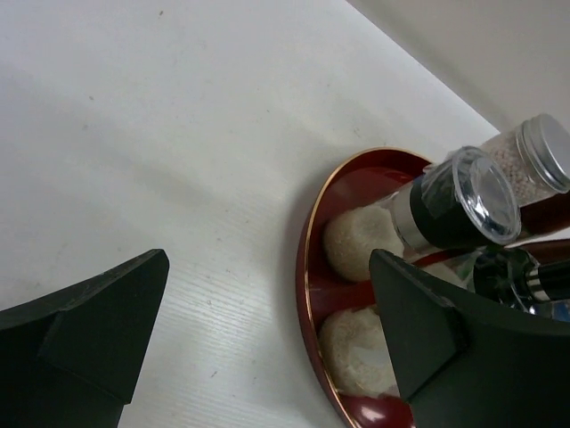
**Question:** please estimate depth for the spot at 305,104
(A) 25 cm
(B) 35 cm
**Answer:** (B)

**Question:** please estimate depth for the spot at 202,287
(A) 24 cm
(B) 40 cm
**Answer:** (A)

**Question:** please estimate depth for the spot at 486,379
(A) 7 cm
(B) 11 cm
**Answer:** (A)

